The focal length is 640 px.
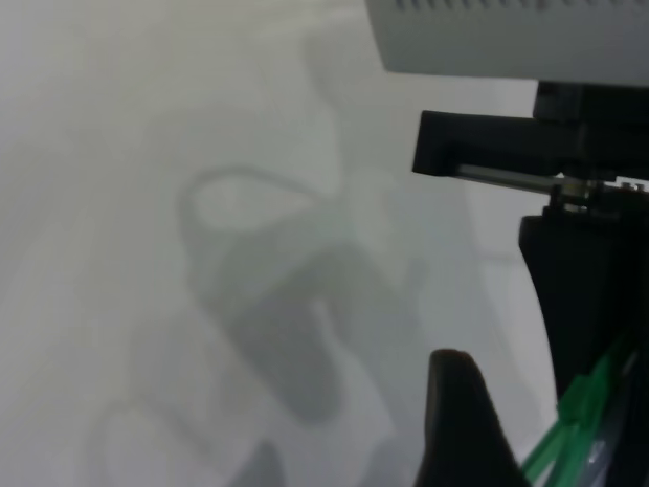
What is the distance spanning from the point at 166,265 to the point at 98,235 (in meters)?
0.028

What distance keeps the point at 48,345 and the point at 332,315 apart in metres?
0.102

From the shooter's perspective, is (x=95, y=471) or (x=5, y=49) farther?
(x=5, y=49)

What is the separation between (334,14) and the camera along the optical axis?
0.331 meters

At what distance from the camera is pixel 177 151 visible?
27.0 centimetres

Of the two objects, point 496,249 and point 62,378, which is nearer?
point 62,378

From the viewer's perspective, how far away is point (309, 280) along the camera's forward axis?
0.844 feet

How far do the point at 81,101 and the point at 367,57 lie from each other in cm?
13.9

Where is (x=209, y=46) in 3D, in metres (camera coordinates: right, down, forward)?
(-0.053, -0.091, 0.300)

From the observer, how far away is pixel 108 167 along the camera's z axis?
0.258 metres

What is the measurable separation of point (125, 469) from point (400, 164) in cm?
17.2

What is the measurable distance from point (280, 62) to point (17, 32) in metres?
0.113

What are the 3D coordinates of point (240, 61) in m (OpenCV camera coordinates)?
(-0.039, -0.085, 0.301)

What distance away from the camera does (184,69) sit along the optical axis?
11.42 inches

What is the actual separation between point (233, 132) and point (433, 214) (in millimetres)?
96

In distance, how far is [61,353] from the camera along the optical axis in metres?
0.221

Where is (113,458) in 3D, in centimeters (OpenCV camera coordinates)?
(-6.9, 7.0, 21.1)

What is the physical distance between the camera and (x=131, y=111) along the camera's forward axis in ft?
0.895

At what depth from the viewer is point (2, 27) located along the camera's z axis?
27.4cm

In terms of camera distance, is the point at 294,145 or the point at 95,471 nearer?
the point at 95,471

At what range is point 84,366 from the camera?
0.726 ft
